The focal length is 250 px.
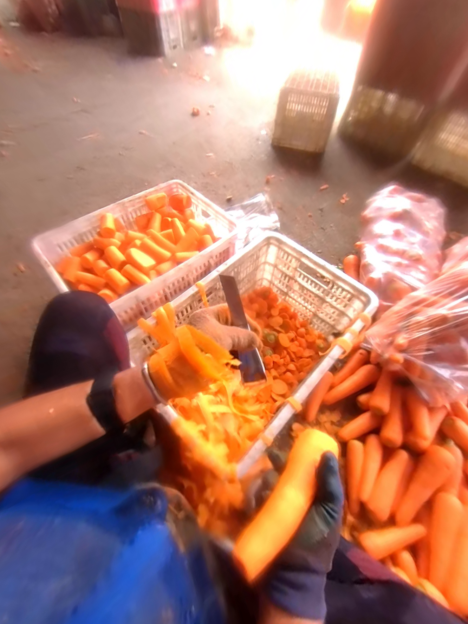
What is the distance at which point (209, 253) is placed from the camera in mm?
690

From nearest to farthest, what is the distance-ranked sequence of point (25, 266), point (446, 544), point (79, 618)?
point (79, 618), point (446, 544), point (25, 266)

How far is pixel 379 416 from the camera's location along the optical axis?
2.248 ft

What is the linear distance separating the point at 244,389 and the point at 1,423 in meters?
0.48

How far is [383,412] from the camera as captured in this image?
26.04 inches

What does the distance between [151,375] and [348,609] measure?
370 millimetres

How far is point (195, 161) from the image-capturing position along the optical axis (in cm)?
138.4

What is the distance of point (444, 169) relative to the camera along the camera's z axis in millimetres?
1370

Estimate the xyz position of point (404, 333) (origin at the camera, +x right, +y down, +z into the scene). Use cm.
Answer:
(44.8, 5.8, 64.8)

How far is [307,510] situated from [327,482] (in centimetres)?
3.9

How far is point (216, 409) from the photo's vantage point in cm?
57.9

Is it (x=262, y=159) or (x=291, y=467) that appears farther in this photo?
(x=262, y=159)

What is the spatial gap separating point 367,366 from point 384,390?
0.276ft

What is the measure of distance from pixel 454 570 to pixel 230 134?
207.0 cm

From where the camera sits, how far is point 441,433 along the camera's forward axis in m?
0.69

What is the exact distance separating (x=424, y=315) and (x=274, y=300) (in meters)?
0.42

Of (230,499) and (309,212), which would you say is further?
(309,212)

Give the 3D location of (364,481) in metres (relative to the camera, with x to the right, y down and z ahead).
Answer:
(0.322, 0.419, 0.609)

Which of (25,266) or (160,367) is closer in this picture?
(160,367)

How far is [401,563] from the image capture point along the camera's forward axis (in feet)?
1.77

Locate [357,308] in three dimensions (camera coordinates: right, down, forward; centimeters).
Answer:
(32.6, -1.0, 65.4)

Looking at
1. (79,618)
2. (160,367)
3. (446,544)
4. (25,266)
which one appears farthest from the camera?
(25,266)

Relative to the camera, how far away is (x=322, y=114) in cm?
139.9
